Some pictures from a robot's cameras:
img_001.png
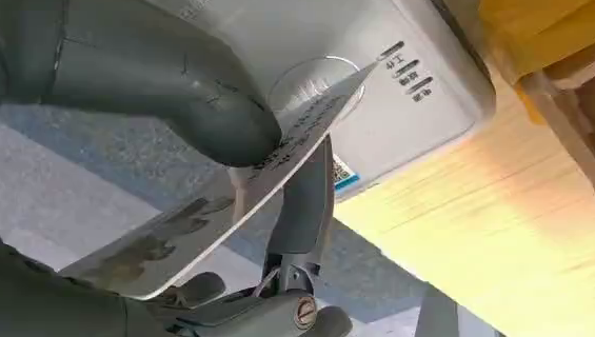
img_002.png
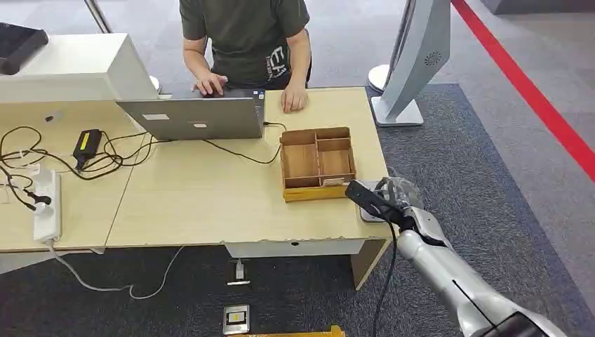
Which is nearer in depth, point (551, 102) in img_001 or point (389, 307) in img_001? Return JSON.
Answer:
{"value": "point (551, 102) in img_001"}
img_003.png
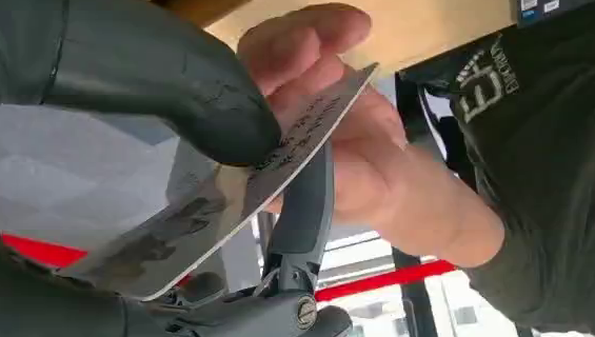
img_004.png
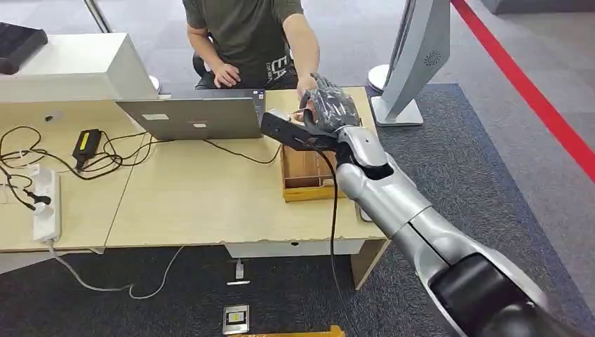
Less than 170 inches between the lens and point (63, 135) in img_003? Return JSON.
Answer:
{"value": true}
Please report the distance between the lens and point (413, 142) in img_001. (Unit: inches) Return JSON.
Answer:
{"value_in": 6.5}
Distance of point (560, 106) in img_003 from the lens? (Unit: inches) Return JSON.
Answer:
{"value_in": 28.2}
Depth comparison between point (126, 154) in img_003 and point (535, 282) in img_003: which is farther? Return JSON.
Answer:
{"value": "point (126, 154) in img_003"}
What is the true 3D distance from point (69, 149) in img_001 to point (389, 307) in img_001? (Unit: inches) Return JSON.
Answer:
{"value_in": 56.2}
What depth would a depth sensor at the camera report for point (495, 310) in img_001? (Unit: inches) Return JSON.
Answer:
{"value_in": 12.3}
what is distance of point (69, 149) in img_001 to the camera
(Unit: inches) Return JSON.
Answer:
{"value_in": 52.4}
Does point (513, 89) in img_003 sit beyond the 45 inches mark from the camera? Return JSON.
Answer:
{"value": false}
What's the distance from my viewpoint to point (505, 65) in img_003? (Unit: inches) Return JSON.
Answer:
{"value_in": 30.7}
